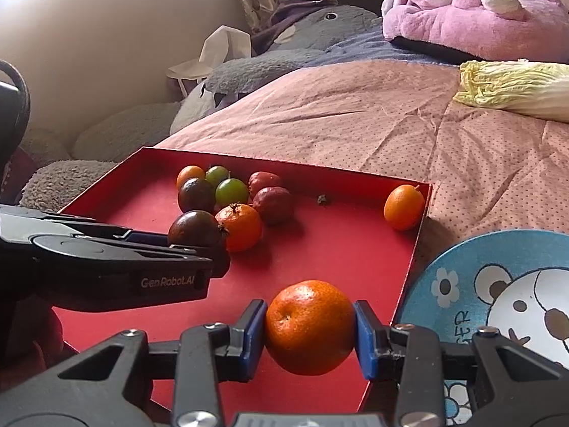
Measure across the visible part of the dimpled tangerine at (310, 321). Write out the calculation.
Real size ≈ 3.4 cm
Opposite edges: (310, 280), (310, 376)
Size in the image = 376 - 280 = 96 px
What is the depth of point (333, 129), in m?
0.45
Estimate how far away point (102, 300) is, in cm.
11.9
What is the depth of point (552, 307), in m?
0.23
